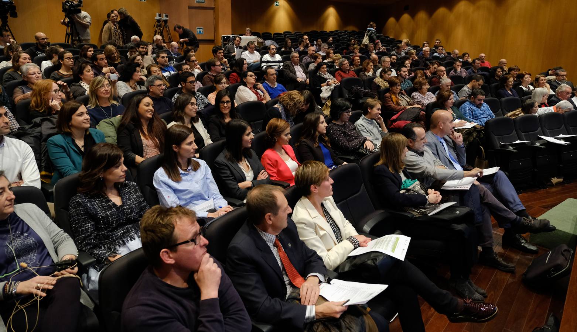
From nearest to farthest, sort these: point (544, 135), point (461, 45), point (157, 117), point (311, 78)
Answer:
point (157, 117) < point (544, 135) < point (311, 78) < point (461, 45)

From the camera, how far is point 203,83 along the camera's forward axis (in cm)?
546

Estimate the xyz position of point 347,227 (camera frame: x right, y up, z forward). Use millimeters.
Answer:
(349, -367, 2262)

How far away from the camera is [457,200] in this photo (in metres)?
2.85

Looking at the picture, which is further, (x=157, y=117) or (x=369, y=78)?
(x=369, y=78)

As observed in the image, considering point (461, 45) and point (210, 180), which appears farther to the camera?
point (461, 45)

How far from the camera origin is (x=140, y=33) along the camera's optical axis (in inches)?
338

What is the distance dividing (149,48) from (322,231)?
6805 mm

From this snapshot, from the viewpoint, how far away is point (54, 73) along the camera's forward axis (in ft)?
14.6

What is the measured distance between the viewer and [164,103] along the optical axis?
12.9 feet

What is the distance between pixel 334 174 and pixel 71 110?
1.79 m

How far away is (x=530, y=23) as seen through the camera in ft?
35.3

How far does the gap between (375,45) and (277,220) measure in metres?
11.3

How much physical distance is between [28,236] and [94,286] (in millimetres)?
356

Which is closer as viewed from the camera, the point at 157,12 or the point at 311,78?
the point at 311,78

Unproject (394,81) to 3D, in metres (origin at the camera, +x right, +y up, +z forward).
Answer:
(1.45, 1.16, 5.19)

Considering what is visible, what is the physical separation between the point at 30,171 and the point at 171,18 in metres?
9.55

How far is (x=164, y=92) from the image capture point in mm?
4426

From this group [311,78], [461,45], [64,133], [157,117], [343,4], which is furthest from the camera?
[343,4]

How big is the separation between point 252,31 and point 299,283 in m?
14.0

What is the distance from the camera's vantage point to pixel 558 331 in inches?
67.8

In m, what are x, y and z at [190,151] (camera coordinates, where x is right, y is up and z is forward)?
(-0.62, 0.09, 2.38)

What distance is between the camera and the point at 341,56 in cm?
833
